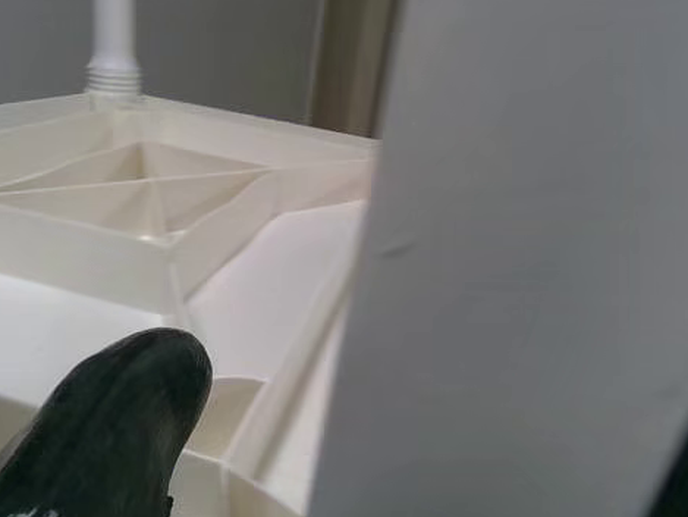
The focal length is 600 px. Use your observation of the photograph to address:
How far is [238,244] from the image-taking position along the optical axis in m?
0.315

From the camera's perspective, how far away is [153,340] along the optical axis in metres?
0.086

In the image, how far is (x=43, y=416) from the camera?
65mm

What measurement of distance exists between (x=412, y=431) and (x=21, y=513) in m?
0.038

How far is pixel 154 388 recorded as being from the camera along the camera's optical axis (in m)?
0.078

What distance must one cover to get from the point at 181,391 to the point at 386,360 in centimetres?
4.2

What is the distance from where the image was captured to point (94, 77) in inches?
19.14

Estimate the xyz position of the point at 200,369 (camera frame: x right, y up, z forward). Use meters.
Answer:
(-0.023, -0.018, 0.094)

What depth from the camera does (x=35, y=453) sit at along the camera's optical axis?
0.060m

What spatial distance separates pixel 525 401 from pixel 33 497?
0.159 feet

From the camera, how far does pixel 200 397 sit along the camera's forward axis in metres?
0.094

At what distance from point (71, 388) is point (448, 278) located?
4.6 cm

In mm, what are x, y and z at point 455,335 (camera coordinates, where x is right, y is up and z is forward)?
(11, -7, 57)

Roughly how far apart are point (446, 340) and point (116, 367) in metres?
0.042

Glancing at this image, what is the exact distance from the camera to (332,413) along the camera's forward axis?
6.0cm

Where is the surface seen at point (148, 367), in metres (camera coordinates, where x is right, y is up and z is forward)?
(-0.026, -0.015, 0.078)

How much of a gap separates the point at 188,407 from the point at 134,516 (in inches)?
0.86

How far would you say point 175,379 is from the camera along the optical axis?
3.34 inches
